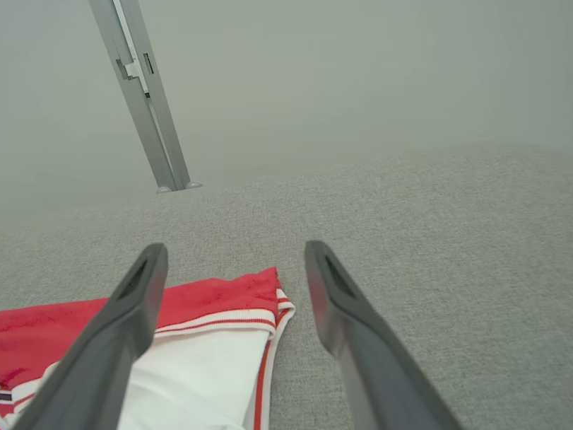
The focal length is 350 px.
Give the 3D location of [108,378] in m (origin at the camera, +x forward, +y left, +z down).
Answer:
(0.062, 0.034, 0.032)

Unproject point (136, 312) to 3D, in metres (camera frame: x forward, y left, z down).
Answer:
(0.077, 0.035, 0.023)

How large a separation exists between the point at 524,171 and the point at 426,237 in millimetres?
152

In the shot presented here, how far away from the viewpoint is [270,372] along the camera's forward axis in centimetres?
19.4

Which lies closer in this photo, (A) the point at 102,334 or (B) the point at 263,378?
(A) the point at 102,334

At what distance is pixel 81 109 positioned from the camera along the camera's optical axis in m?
0.63

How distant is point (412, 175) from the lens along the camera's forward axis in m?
0.38

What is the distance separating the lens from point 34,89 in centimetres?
60.0

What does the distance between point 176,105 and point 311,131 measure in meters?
0.26

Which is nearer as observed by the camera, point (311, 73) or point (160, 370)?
point (160, 370)

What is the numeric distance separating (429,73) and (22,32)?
2.368ft

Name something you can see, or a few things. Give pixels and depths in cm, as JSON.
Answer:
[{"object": "white panel", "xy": [196, 397], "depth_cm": 16.9}]

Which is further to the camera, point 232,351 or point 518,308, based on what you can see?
point 518,308

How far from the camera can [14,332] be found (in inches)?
8.43

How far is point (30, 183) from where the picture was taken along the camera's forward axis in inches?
27.53

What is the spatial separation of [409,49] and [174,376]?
0.64m

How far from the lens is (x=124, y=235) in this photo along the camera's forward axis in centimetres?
33.9

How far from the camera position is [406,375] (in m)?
0.07
